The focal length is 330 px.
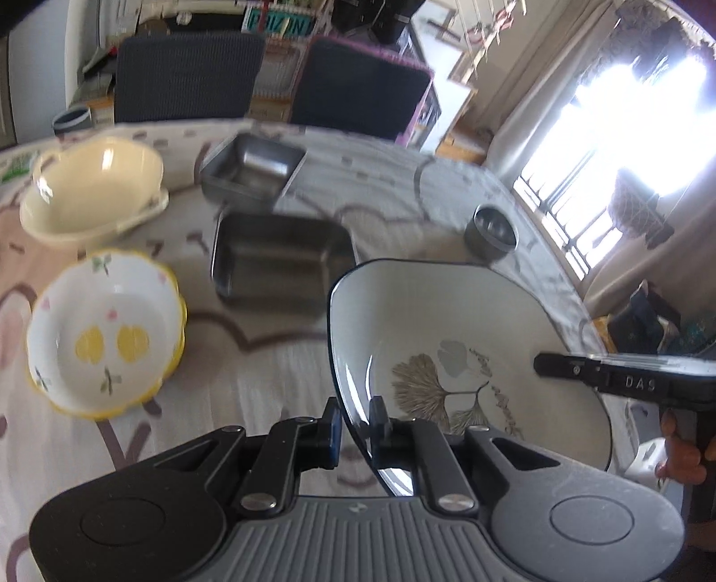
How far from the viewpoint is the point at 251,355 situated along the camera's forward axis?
283 millimetres

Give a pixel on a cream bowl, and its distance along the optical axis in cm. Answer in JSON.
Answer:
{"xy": [91, 190], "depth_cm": 28.7}

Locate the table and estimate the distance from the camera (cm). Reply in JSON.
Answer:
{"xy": [277, 372], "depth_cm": 28.4}

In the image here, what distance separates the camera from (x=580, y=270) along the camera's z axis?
7.039ft

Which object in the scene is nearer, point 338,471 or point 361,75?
point 338,471

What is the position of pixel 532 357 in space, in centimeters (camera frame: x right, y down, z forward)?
(12.9, 2.2, 22.3)

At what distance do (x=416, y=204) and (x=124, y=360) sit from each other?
0.456 metres

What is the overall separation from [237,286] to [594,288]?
2.391m

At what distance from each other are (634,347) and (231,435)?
2.000 meters

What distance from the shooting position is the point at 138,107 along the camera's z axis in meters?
0.578

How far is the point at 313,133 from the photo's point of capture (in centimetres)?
51.6

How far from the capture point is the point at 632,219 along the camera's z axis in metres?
1.230

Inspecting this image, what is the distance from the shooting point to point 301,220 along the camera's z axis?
1.086 ft

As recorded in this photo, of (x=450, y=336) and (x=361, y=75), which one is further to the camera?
(x=361, y=75)

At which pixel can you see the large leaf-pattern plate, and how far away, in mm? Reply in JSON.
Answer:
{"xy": [470, 340], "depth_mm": 217}

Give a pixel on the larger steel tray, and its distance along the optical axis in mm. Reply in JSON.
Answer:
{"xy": [279, 258], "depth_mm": 348}

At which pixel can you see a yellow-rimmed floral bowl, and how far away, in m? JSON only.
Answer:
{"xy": [104, 334], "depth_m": 0.230}

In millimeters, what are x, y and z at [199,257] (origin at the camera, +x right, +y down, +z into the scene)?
(-163, -72, 313)

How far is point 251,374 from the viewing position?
274 mm

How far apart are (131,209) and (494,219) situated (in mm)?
541

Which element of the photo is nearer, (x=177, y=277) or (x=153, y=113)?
(x=177, y=277)

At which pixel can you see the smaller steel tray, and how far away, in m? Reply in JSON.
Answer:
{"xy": [252, 168], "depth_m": 0.414}

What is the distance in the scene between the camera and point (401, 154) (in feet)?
1.910
